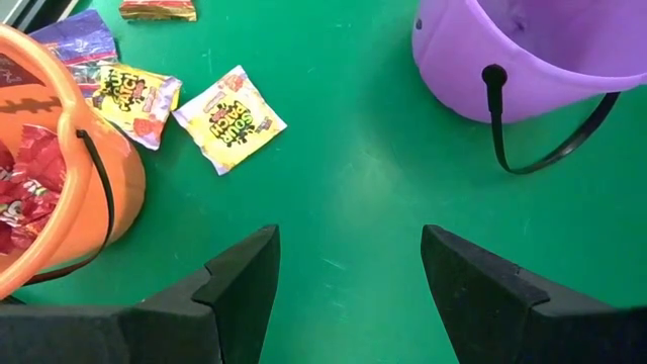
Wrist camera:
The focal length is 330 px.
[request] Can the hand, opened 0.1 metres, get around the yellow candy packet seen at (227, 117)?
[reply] Yes.
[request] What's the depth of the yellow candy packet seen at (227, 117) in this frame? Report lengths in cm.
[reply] The depth of the yellow candy packet seen at (227, 117) is 30.7 centimetres.
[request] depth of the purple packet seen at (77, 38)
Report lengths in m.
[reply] The range from the camera to the purple packet seen at (77, 38) is 0.311 metres.
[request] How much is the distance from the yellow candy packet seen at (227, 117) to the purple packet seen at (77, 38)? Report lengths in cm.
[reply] distance from the yellow candy packet seen at (227, 117) to the purple packet seen at (77, 38) is roughly 16.6 centimetres
